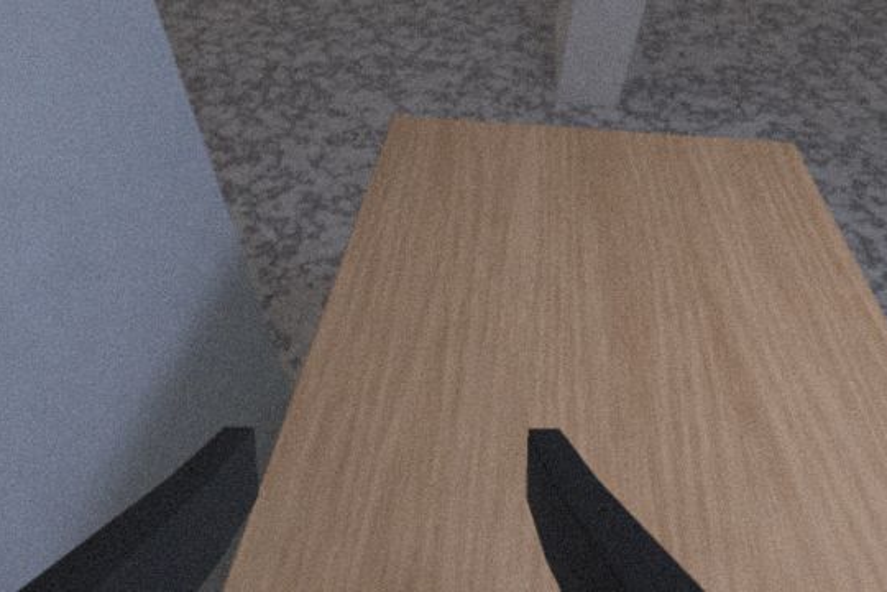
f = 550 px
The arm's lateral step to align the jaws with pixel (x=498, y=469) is 2.6 inches right.
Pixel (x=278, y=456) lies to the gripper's left.
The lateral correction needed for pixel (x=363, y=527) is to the left.
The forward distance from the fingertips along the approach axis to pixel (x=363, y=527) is 10.7 inches.
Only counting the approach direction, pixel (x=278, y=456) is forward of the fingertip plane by 12.5 inches.
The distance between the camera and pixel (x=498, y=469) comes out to 18.2 inches.
